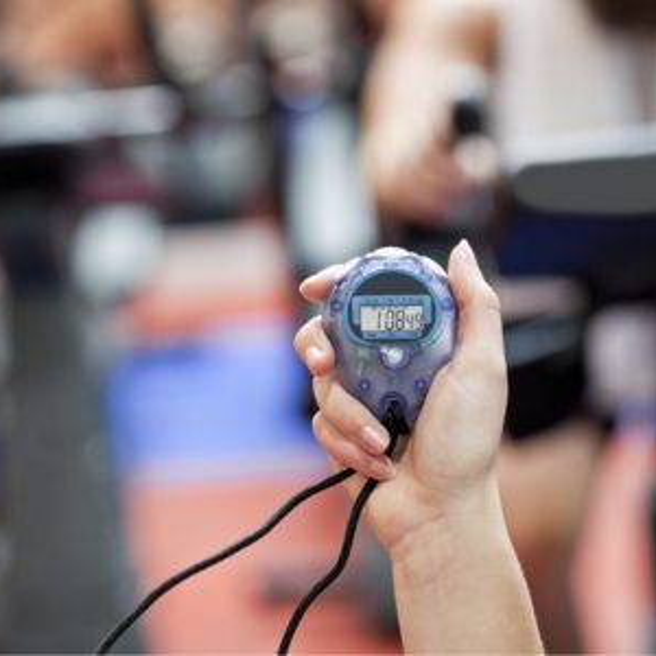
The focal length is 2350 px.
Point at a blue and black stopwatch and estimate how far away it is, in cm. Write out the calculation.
Location: (390, 331)
Opposite edges: (390, 416), (392, 248)
Size in the image = sqrt((392 - 390)**2 + (416 - 248)**2) = 168 px
Real size ~ 7.2 cm
Distance from the camera = focal length * real size / size in the image = 2350 * 7.2 / 168 = 100.7 cm
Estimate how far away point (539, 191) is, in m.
1.465
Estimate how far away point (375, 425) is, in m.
1.011
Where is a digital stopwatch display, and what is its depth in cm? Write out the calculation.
Location: (392, 309)
Opposite edges: (350, 311), (434, 307)
Size in the image = sqrt((434 - 350)**2 + (311 - 307)**2) = 84 px
Real size ~ 3.6 cm
Distance from the camera = focal length * real size / size in the image = 2350 * 3.6 / 84 = 100.7 cm
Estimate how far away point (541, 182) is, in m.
1.460
